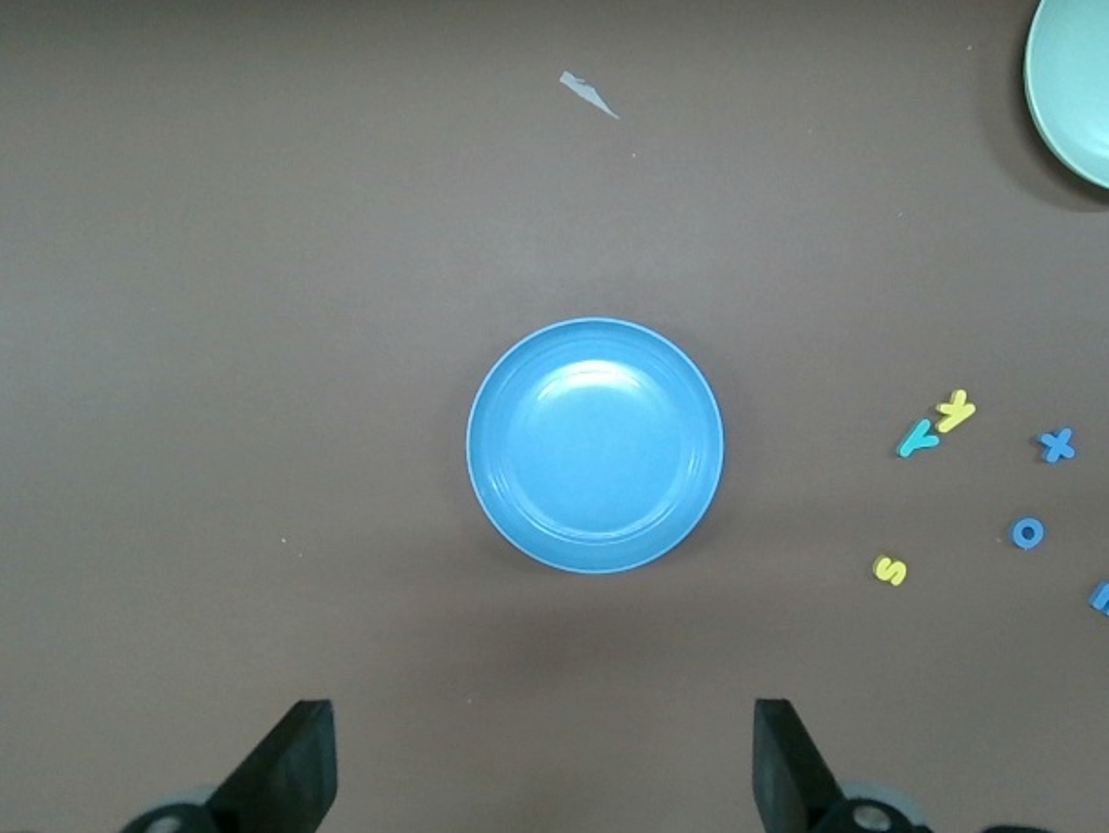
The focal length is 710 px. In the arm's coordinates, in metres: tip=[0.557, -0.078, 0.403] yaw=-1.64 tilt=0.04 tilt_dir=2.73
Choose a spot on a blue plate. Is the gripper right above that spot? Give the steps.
Blue plate: pixel (595, 431)
Going straight down, the gripper lands at: (585, 461)
Error right in the image ≈ 0.007 m
Error up in the image ≈ 0.024 m
Image right, in the arm's axes = (cos(yaw), sin(yaw)) = (cos(-1.64), sin(-1.64)) = (-0.069, -0.998)
Image up, in the arm's axes = (-sin(yaw), cos(yaw)) = (0.998, -0.069)
Move = error right · image right + error up · image up = 0.007 · (-0.069, -0.998) + 0.024 · (0.998, -0.069) = (0.023, -0.009) m
Target = tip + move = (0.557, -0.078) + (0.023, -0.009) = (0.580, -0.087) m
Length of the move = √(0.023² + (-0.009)²) = 0.025 m
Lined up (within 0.02 m)? 0.025 ≥ 0.02, so no
